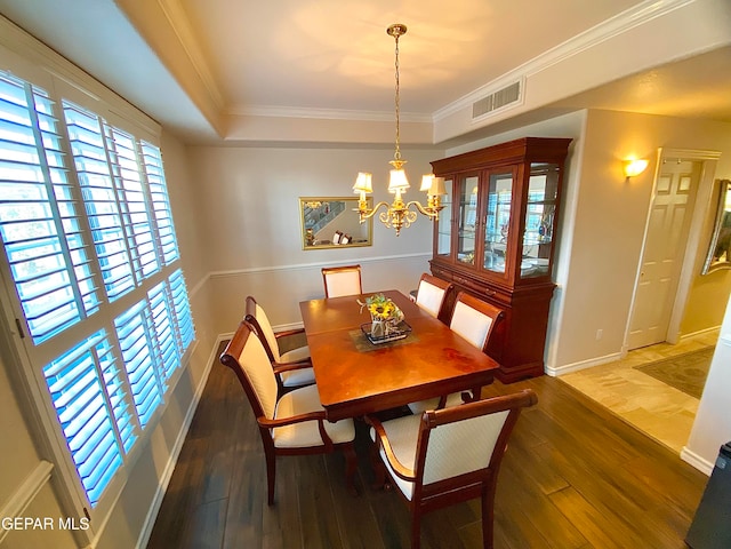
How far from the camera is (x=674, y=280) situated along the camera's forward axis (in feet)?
10.7

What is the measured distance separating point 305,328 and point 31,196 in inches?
62.5

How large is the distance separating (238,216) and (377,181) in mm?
1874

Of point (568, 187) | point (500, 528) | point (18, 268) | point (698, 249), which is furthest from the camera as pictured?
point (698, 249)

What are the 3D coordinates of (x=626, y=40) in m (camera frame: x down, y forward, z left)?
(-1.35, 1.66, -1.50)

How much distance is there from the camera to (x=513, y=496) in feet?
5.56

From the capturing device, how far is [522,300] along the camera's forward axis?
8.73 feet

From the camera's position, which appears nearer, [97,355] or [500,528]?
[97,355]

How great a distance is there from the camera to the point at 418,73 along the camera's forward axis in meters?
2.35

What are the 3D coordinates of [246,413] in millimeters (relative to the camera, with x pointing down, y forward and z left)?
(1178, 2445, 1013)

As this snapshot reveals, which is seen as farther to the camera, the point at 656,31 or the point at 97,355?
the point at 656,31

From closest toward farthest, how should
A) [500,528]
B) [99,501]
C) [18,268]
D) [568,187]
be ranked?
[18,268]
[99,501]
[500,528]
[568,187]

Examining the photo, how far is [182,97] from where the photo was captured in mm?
1812

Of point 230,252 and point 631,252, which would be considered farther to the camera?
point 230,252

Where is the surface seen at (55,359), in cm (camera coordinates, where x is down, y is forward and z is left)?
(31, 104, 112)

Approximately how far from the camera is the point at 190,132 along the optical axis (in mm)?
2668

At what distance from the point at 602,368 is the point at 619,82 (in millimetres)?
2578

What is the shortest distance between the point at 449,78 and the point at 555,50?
0.77 m

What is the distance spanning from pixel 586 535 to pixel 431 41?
2977 millimetres

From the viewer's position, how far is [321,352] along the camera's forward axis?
1865 mm

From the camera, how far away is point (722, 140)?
297cm

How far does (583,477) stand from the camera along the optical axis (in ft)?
5.92

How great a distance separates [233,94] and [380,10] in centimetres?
171
